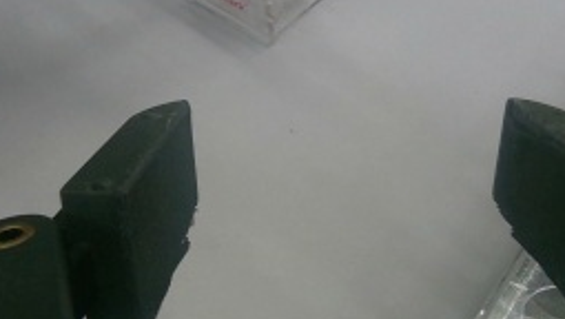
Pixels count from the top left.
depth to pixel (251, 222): 0.227 m
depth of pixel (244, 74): 0.279 m
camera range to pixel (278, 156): 0.245 m
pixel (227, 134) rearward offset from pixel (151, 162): 0.175 m
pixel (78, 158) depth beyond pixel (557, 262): 0.176 m
